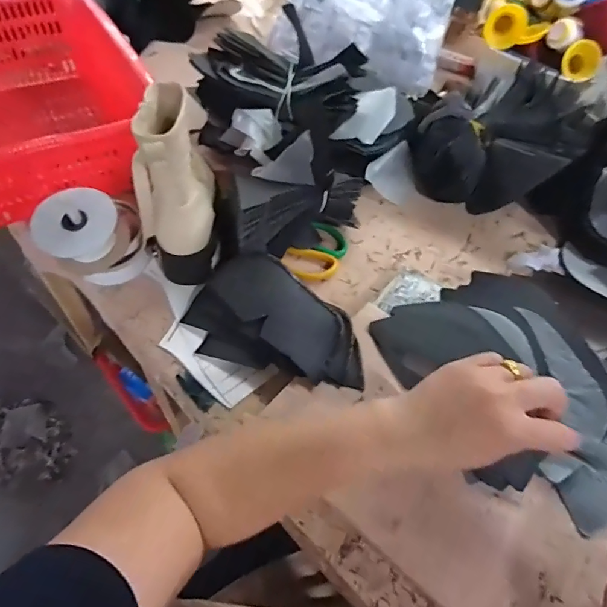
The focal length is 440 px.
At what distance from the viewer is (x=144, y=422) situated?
1.043m

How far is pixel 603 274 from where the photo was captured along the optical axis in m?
0.600

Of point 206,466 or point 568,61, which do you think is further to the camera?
point 568,61

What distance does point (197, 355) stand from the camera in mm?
505

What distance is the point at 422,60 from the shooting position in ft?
2.588

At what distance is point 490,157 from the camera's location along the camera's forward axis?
0.606 metres

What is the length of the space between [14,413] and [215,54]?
3.479ft

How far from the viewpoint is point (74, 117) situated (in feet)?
2.553

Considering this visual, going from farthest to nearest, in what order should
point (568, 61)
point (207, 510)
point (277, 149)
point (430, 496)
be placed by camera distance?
1. point (568, 61)
2. point (277, 149)
3. point (430, 496)
4. point (207, 510)

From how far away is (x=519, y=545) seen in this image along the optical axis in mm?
398

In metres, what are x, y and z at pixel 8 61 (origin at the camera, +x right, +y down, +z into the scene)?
(-0.501, -0.412, 0.749)

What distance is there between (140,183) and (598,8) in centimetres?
75.9

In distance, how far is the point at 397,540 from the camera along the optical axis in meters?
0.397

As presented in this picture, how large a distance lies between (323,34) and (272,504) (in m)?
0.746

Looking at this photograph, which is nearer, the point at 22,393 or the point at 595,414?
the point at 595,414

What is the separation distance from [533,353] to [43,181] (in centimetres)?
64.2

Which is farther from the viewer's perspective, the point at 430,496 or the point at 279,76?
the point at 279,76

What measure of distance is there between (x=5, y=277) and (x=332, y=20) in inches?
45.66

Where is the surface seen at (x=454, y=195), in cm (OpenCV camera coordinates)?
(21.8, -15.6, 63.6)

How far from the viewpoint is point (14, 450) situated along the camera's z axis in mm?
1109

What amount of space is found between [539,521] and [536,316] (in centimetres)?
21.1

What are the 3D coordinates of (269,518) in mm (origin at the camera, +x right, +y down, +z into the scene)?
(-27, 172, 353)

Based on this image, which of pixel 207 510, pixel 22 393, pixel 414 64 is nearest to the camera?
pixel 207 510
